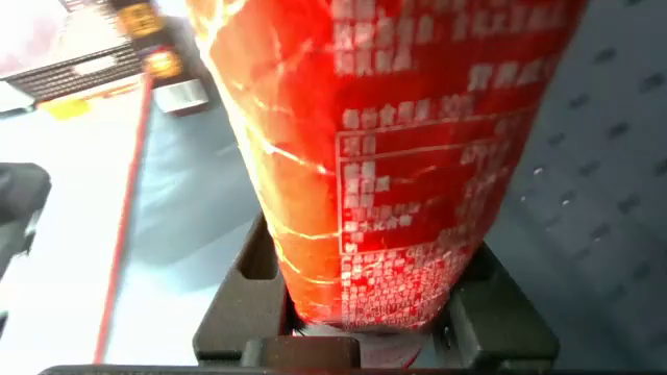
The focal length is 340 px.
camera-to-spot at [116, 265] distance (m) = 0.256
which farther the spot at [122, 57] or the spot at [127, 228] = spot at [122, 57]
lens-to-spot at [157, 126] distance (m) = 0.369
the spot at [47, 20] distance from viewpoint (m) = 0.820
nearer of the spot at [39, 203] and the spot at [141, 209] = spot at [141, 209]
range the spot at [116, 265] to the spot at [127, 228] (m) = 0.034
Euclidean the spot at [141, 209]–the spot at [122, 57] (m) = 0.536
